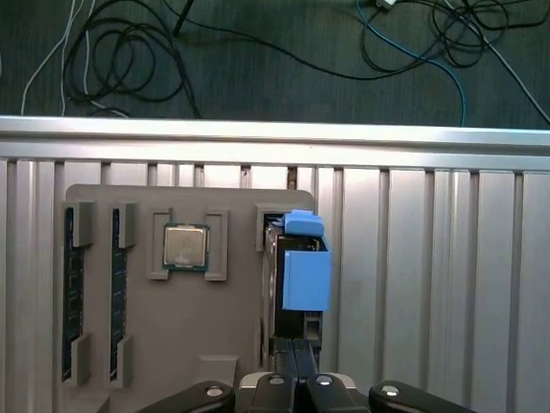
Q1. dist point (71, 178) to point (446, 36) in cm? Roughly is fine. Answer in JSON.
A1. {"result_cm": 121}

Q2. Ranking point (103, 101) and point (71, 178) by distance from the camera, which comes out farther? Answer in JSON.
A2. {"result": "point (103, 101)"}

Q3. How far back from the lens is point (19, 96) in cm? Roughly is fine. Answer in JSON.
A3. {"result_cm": 115}

